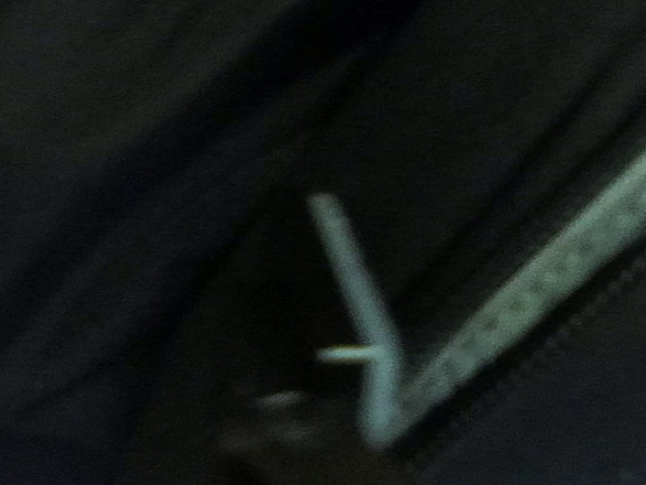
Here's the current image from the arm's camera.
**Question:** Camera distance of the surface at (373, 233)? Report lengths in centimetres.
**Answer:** 15

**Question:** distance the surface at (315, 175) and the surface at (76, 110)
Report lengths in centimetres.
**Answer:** 4

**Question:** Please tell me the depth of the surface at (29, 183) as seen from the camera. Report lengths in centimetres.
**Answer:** 17

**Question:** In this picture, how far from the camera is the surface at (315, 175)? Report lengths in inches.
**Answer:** 6

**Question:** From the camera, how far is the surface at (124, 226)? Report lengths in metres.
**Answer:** 0.18

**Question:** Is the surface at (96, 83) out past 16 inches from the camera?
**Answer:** no

